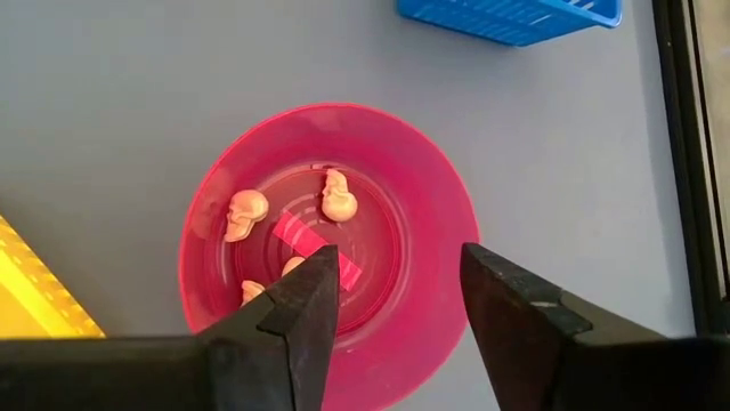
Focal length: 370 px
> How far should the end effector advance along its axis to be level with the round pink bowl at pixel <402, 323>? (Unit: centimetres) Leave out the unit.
5.3
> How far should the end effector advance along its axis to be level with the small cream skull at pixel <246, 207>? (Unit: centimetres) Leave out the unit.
5.1
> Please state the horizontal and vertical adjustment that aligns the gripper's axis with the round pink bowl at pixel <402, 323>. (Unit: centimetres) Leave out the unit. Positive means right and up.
0.7, -6.1
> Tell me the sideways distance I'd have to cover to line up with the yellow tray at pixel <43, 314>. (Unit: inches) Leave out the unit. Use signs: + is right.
-3.7
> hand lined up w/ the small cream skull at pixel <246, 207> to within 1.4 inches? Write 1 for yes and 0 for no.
0
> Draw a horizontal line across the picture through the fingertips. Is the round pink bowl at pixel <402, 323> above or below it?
below
